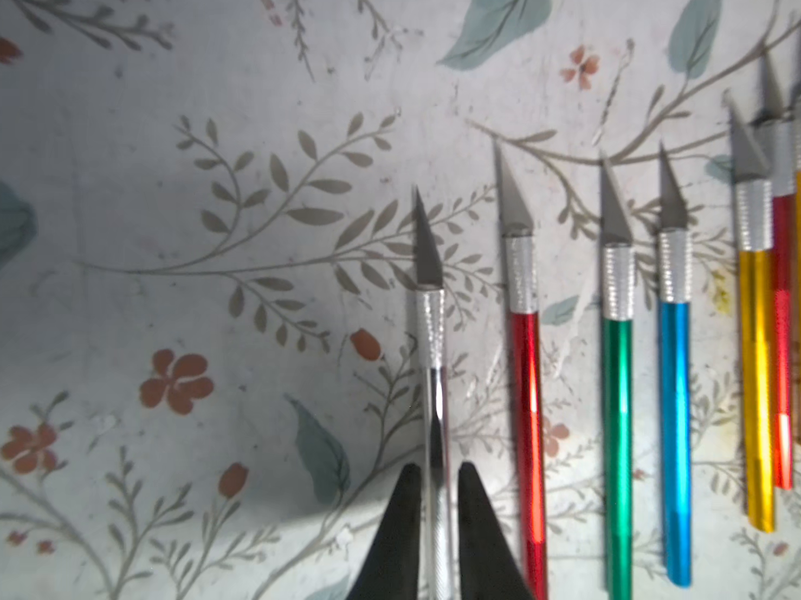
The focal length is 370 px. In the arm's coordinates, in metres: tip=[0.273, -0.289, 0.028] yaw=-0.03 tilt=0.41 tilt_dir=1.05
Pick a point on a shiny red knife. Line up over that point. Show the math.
Shiny red knife: at (525, 400)
Going straight down, the gripper lands at: (428, 459)
Offset right in the image ≈ 0.028 m
Offset up in the image ≈ 0.016 m
Image right, in the arm's axes = (cos(yaw), sin(yaw)) = (cos(-0.03), sin(-0.03)) = (1.000, -0.030)
Image up, in the arm's axes = (-sin(yaw), cos(yaw)) = (0.030, 1.000)
Move = offset right · image right + offset up · image up = 0.028 · (1.000, -0.030) + 0.016 · (0.030, 1.000) = (0.028, 0.015) m
New position = tip + move = (0.273, -0.289) + (0.028, 0.015) = (0.301, -0.274) m
Distance to move = √(0.028² + 0.015²) = 0.032 m
Lined up already (within 0.02 m)? 0.032 ≥ 0.02, so no
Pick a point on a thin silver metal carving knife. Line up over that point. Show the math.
Thin silver metal carving knife: at (435, 377)
Going straight down, the gripper lands at: (428, 459)
Offset right in the image ≈ 0.002 m
Offset up in the image ≈ 0.022 m
Image right, in the arm's axes = (cos(yaw), sin(yaw)) = (cos(-0.03), sin(-0.03)) = (1.000, -0.030)
Image up, in the arm's axes = (-sin(yaw), cos(yaw)) = (0.030, 1.000)
Move = offset right · image right + offset up · image up = 0.002 · (1.000, -0.030) + 0.022 · (0.030, 1.000) = (0.003, 0.022) m
New position = tip + move = (0.273, -0.289) + (0.003, 0.022) = (0.276, -0.267) m
Distance to move = √(0.003² + 0.022²) = 0.022 m
Lined up already (within 0.02 m)? 0.022 ≥ 0.02, so no
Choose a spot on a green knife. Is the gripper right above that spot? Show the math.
Green knife: at (618, 400)
Going straight down, the gripper lands at: (428, 459)
Offset right in the image ≈ 0.057 m
Offset up in the image ≈ 0.014 m
Image right, in the arm's axes = (cos(yaw), sin(yaw)) = (cos(-0.03), sin(-0.03)) = (1.000, -0.030)
Image up, in the arm's axes = (-sin(yaw), cos(yaw)) = (0.030, 1.000)
Move = offset right · image right + offset up · image up = 0.057 · (1.000, -0.030) + 0.014 · (0.030, 1.000) = (0.057, 0.012) m
New position = tip + move = (0.273, -0.289) + (0.057, 0.012) = (0.330, -0.277) m
Distance to move = √(0.057² + 0.012²) = 0.058 m
Lined up (within 0.02 m)? 0.058 ≥ 0.02, so no
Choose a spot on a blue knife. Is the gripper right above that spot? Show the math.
Blue knife: at (676, 400)
Going straight down, the gripper lands at: (428, 459)
Offset right in the image ≈ 0.077 m
Offset up in the image ≈ 0.012 m
Image right, in the arm's axes = (cos(yaw), sin(yaw)) = (cos(-0.03), sin(-0.03)) = (1.000, -0.030)
Image up, in the arm's axes = (-sin(yaw), cos(yaw)) = (0.030, 1.000)
Move = offset right · image right + offset up · image up = 0.077 · (1.000, -0.030) + 0.012 · (0.030, 1.000) = (0.077, 0.010) m
New position = tip + move = (0.273, -0.289) + (0.077, 0.010) = (0.350, -0.279) m
Distance to move = √(0.077² + 0.010²) = 0.078 m
Lined up (within 0.02 m)? 0.078 ≥ 0.02, so no
